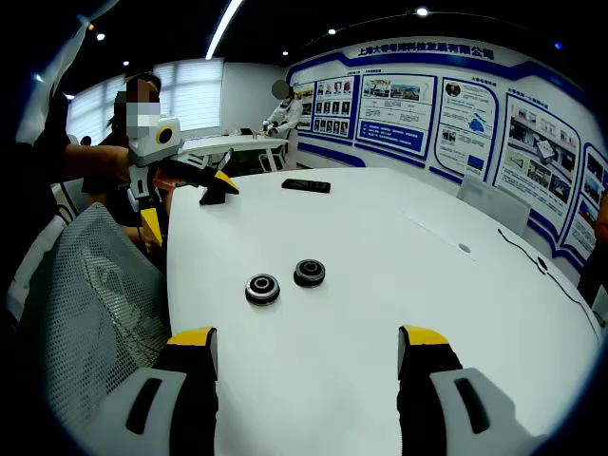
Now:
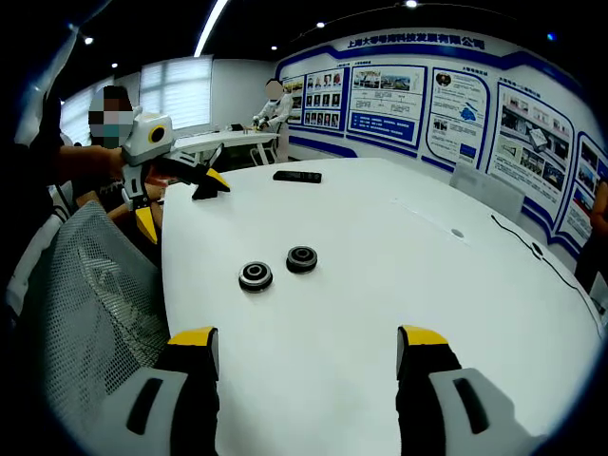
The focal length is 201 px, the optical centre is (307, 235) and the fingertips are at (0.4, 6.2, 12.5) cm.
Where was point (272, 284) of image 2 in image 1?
[279, 298]
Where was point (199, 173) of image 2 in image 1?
[207, 175]
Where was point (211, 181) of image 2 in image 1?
[220, 184]
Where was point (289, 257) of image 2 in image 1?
[297, 271]
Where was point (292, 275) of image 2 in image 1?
[299, 288]
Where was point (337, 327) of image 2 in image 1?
[342, 340]
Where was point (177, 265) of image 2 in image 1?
[182, 271]
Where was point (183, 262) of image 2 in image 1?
[189, 268]
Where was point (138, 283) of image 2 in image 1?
[142, 286]
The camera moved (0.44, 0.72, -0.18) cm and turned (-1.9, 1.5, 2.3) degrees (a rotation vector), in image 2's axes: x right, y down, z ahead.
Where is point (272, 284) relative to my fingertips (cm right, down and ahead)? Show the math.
Match in image 1: (279, 298)
Lens distortion: small
Without the rotation = (279, 298) rotated by (1.9, -1.5, -2.3) degrees = (276, 292)
Parallax in y = 292 − 284 = 8 px, too small to triangulate
Depth ≈ 25.5 cm
Right of the camera ≈ -4.6 cm
Down from the camera ≈ 6.5 cm
From the fingertips = (right, down, depth) − fingertips = (-4.6, 6.5, 25.5) − (0.4, 6.2, 12.5) = (-5.0, 0.3, 13.0) cm
Would the fingertips close on that exact spot? no
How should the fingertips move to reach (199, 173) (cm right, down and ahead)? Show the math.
Match in image 1: (207, 175)
Lens distortion: too large to triangulate
Depth ≈ 26.4 cm
Right of the camera ≈ -16.6 cm
Down from the camera ≈ -9.4 cm
From the fingertips = (right, down, depth) − fingertips = (-16.6, -9.4, 26.4) − (0.4, 6.2, 12.5) = (-17.0, -15.6, 13.9) cm
Would the fingertips close on that exact spot? no
